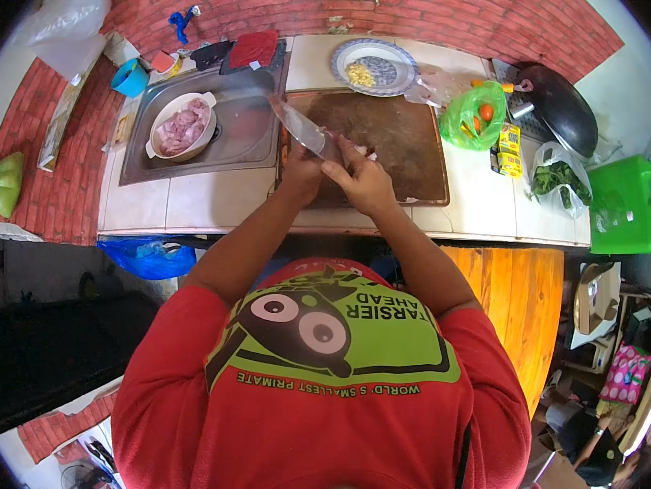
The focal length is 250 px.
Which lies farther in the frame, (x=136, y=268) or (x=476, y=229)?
(x=136, y=268)

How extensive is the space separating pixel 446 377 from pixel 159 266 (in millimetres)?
1011

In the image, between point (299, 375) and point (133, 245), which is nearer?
point (299, 375)

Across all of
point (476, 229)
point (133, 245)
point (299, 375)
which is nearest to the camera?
point (299, 375)

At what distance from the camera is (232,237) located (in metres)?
0.329

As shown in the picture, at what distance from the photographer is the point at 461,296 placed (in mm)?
326

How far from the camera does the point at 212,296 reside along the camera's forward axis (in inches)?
10.89

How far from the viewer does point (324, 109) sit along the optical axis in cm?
53.8

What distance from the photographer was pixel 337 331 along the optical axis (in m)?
0.223

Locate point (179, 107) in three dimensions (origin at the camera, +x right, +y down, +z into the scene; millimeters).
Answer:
(-532, -503, 697)

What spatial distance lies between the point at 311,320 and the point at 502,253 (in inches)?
27.94

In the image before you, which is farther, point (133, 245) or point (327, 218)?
point (133, 245)

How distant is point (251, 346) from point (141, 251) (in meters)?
0.909

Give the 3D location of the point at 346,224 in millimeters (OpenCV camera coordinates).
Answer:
(45, -44, 541)

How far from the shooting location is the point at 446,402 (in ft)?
0.492

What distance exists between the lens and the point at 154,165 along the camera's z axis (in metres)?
0.658

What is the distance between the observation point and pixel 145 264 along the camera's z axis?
0.810 meters

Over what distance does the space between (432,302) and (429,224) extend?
9.83 inches

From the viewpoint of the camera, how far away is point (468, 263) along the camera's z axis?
0.647m

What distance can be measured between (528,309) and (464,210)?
48.4 centimetres

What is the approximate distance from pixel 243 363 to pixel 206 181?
20.33 inches

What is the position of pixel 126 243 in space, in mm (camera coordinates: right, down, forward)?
(-742, -11, 712)

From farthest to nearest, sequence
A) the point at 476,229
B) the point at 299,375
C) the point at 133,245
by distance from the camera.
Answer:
the point at 133,245
the point at 476,229
the point at 299,375
